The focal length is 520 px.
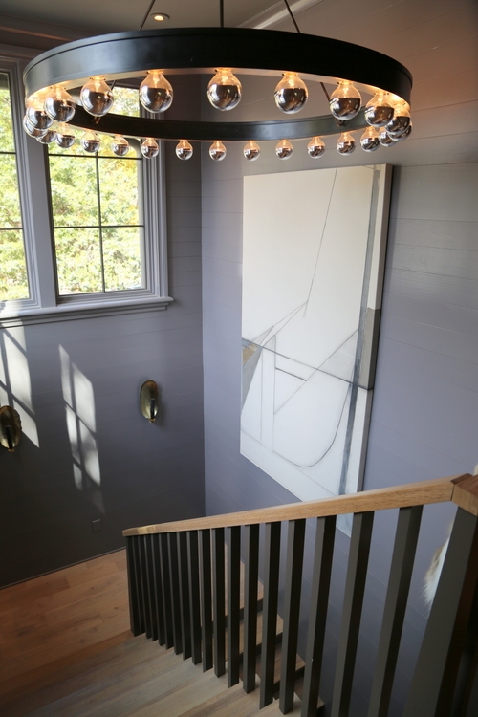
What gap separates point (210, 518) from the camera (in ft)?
6.07

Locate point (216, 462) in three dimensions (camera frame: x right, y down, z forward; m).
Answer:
(-0.19, 0.86, 4.37)

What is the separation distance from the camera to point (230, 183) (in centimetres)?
363

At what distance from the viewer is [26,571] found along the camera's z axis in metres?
3.97

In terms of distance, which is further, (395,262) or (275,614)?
(395,262)

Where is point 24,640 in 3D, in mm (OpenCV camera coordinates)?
(-1458, 1912, 3561)

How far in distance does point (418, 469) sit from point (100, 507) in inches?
106

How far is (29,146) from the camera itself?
3.32 meters

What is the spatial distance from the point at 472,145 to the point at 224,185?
2018mm

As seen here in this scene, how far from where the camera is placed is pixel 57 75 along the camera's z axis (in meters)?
1.11

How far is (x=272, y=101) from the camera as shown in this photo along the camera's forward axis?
125 inches

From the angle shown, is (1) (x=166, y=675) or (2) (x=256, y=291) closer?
(1) (x=166, y=675)

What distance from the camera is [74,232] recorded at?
366cm

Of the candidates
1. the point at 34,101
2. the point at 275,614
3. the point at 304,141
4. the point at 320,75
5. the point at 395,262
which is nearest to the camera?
the point at 320,75

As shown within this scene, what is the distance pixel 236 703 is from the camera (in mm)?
1845

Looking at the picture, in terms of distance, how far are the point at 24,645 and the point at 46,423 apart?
149 centimetres

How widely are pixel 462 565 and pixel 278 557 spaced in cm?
81

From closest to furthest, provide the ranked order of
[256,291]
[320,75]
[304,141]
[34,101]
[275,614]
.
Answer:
[320,75] < [34,101] < [275,614] < [304,141] < [256,291]

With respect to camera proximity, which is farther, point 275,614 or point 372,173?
point 372,173

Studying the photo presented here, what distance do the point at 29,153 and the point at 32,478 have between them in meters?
2.24

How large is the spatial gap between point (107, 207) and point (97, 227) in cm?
16

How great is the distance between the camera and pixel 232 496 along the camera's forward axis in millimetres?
4184

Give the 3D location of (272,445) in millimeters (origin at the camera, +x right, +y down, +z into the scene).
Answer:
(223, 569, 3449)
